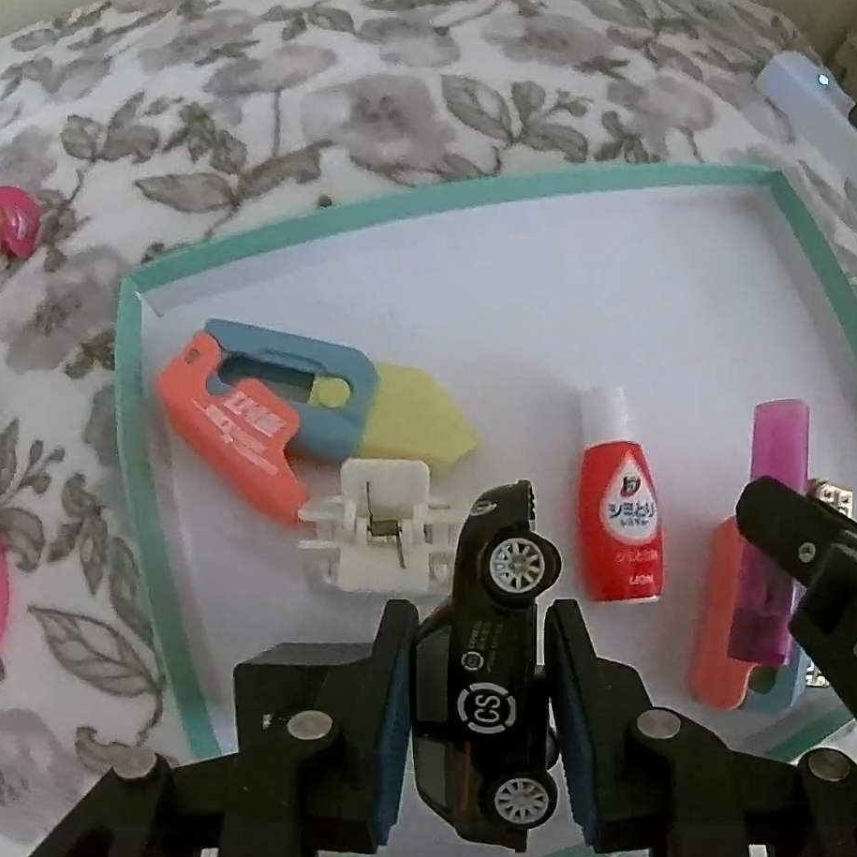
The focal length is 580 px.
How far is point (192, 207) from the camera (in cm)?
21.4
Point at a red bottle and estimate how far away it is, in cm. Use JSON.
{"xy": [620, 535], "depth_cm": 17.7}
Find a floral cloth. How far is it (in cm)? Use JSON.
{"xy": [256, 116], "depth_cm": 23.0}
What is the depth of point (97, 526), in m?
0.179
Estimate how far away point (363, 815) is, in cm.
6.7
